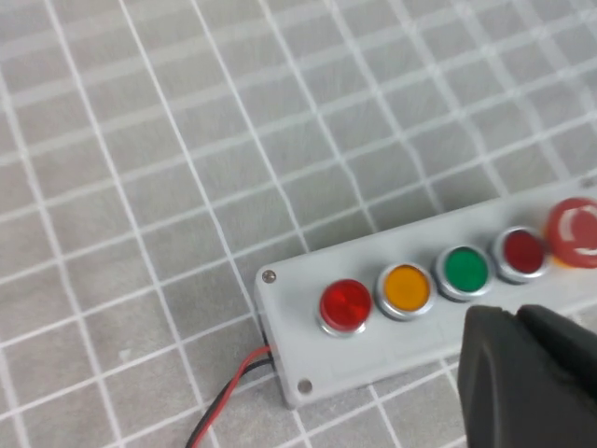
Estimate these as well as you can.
[request] How far into the scene is the spot at (56, 112), counting from the camera?
[reply] 0.393 m.
[request] Checking: how far is the spot at (160, 108) from my camera right now?
[reply] 0.400 m.
[request] Could you estimate how far the spot at (205, 305) is from the camera?
[reply] 0.352 m.
[request] Need to know how much deeper the spot at (567, 16) is than the spot at (587, 411).
[reply] 0.375 m.
[request] Tell me if the spot at (226, 30) is beyond 0.97 m from the camera. (yes/no)
[reply] No.
[request] Estimate the distance from the camera to the spot at (552, 333).
[reply] 0.101 m.
